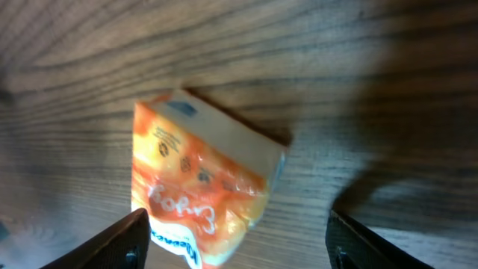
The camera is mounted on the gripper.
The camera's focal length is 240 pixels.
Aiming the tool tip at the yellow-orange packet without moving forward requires 1.0 cm to the left and 2.7 cm up.
